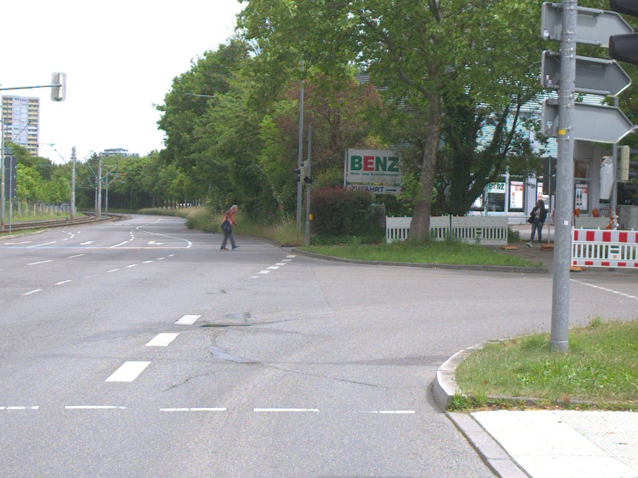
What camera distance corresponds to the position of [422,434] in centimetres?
1022

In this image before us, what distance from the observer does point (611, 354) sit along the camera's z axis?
1444 centimetres

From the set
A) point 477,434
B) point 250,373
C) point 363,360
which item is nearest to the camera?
point 477,434

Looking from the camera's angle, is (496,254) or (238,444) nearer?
(238,444)

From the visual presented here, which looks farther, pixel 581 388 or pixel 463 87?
pixel 463 87

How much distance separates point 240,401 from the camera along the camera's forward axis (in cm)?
1173

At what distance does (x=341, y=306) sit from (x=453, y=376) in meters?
10.5

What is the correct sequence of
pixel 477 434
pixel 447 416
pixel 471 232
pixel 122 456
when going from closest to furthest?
1. pixel 122 456
2. pixel 477 434
3. pixel 447 416
4. pixel 471 232

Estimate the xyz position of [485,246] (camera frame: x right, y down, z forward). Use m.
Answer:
(5.10, 0.22, 45.27)

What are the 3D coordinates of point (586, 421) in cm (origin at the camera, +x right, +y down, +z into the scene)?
(192, 131, 1067)

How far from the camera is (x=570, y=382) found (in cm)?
1195

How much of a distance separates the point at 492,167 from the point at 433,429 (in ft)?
142

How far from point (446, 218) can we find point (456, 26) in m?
6.52

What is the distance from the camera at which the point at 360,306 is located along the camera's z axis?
22.8 metres

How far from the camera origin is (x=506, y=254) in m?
40.4

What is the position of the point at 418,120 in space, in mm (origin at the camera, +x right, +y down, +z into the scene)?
(3394, -4008, 50563)

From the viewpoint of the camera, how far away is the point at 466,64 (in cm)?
4619

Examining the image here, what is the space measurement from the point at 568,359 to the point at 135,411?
4.50 m

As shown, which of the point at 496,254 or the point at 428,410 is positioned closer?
the point at 428,410

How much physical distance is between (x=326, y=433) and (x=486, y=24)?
31374mm

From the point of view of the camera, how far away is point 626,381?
1222cm

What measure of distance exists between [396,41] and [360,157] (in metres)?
8.96

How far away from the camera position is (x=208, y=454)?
30.3ft
